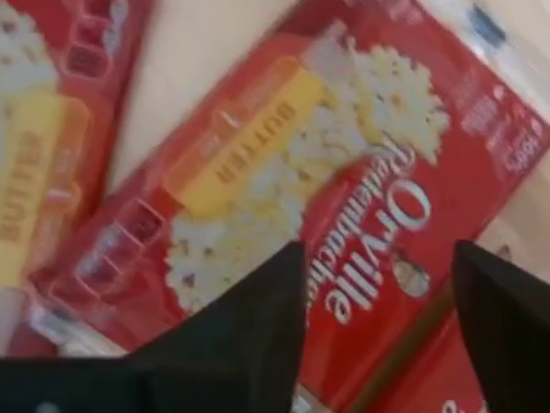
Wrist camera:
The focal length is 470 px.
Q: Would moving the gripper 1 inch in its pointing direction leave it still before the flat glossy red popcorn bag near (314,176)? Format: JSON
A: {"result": true}
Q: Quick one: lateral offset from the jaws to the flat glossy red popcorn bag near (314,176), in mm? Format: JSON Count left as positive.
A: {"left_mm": 20}
